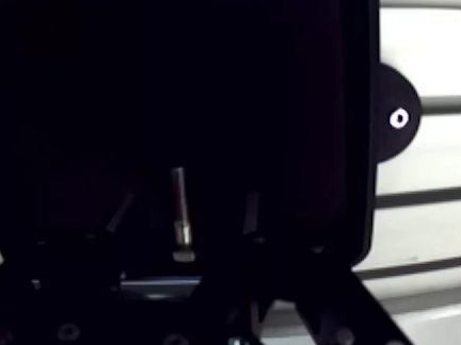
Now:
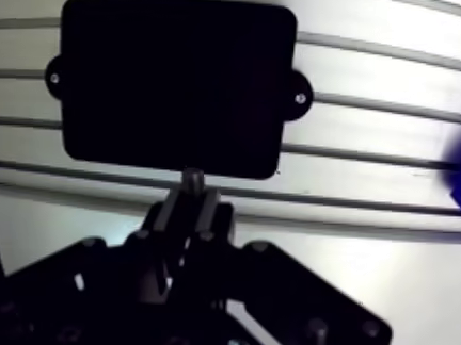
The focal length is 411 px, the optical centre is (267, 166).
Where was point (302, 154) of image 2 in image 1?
[407, 207]
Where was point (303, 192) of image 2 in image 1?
[408, 260]
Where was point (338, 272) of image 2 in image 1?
out of view
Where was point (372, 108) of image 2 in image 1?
out of view
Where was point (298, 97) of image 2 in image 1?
[394, 117]
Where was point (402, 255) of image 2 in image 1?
out of view
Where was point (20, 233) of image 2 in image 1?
out of view
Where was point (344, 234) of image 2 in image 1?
out of view
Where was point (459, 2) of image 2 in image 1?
out of view
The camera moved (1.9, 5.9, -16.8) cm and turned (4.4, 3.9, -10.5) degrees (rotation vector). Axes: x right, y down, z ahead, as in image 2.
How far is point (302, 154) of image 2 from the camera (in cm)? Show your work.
Match in image 1: (407, 207)
Lens distortion: too large to triangulate
Estimated depth ≈ 37.2 cm
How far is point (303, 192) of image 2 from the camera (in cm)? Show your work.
Match in image 1: (408, 260)
Lens distortion: too large to triangulate
Estimated depth ≈ 38.6 cm
